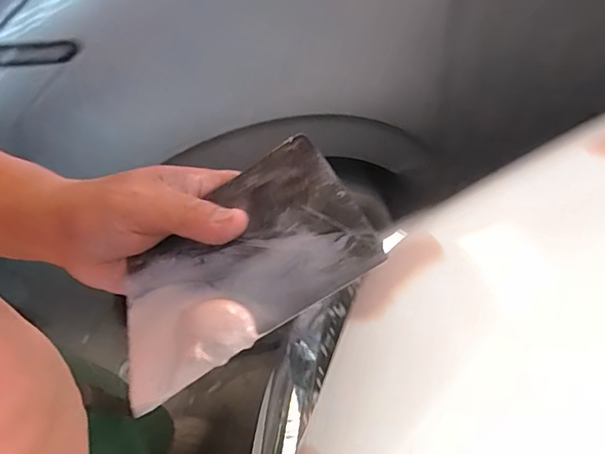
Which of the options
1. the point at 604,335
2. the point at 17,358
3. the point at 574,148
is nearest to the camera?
the point at 17,358

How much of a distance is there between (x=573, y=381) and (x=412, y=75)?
101.3 centimetres

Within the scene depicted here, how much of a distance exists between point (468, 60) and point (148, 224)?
4.051 feet

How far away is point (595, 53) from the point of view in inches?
48.30

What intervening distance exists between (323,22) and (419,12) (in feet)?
0.874

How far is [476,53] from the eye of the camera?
4.144ft

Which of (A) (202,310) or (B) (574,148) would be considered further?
(B) (574,148)

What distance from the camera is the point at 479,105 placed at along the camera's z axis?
142.9 centimetres

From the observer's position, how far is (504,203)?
23.83 inches

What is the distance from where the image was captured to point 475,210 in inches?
24.29

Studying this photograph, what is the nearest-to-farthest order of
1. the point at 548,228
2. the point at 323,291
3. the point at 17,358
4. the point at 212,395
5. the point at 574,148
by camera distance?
the point at 323,291
the point at 17,358
the point at 548,228
the point at 574,148
the point at 212,395

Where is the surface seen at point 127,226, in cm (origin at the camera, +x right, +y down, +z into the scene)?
(-9.0, 0.0, 25.5)

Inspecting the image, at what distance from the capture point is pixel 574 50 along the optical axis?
1.239m

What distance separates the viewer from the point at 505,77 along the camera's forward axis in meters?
1.343

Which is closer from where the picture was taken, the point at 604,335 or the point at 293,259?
the point at 293,259

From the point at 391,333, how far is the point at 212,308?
39.3 cm

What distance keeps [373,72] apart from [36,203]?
3.982ft

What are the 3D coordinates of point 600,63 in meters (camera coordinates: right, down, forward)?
(0.775, -0.425, 1.243)

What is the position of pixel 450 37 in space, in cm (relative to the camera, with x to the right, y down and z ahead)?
(37.7, -48.0, 122.7)

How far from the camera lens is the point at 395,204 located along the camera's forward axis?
1.235 meters

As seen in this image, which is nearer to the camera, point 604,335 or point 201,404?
point 604,335

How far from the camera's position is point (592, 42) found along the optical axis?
1.207 metres

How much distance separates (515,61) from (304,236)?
1293 millimetres
